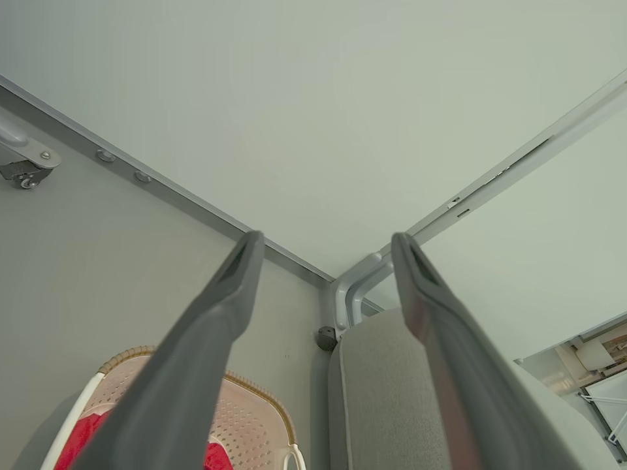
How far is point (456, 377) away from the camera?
65mm

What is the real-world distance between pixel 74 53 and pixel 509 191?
954mm

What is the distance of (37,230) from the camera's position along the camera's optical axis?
530 millimetres

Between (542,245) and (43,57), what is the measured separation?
1241mm

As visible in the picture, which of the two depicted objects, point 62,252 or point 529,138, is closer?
point 62,252

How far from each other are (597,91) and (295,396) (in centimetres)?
90.6

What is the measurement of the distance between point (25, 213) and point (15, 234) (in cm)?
4.7

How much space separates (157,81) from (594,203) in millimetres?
1075

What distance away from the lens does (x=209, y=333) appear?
0.072 meters

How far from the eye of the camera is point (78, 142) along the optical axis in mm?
686

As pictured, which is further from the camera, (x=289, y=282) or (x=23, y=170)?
(x=289, y=282)

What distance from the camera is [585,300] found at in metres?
1.099

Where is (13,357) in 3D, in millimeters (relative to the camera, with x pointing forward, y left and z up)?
(417, 402, -165)

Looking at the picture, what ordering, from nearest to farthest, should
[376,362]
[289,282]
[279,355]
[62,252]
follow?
[62,252] → [376,362] → [279,355] → [289,282]

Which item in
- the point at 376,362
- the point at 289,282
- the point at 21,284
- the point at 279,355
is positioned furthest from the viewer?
the point at 289,282

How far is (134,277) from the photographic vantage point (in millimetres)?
605

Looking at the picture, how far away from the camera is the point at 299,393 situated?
0.710 metres

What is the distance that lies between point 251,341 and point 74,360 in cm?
32.5

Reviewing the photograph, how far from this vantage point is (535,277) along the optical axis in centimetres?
99.9

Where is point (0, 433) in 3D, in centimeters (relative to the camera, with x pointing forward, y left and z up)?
(36.7, 37.5, -24.0)

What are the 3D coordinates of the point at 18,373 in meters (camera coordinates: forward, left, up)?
(0.412, 0.390, -0.184)

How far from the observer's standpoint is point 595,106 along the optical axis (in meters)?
0.642
